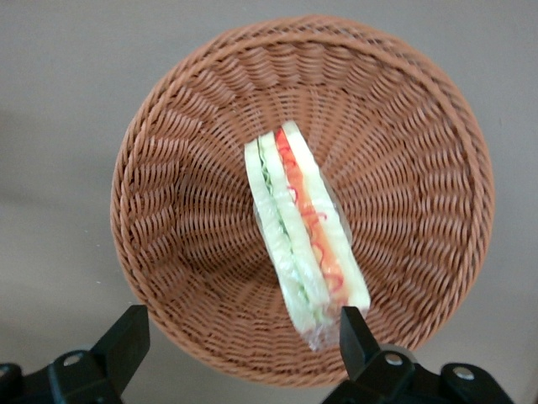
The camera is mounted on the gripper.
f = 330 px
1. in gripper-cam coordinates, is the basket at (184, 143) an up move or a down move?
Up.
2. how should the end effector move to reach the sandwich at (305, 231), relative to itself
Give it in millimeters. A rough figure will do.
34 mm right / 28 mm up / 50 mm forward.
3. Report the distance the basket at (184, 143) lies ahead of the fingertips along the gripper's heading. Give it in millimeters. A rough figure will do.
About 130 mm.
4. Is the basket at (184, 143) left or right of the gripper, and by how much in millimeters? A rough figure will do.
61 mm left.
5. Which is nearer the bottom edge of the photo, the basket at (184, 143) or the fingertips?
The fingertips.
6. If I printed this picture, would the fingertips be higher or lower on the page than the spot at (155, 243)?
Lower.
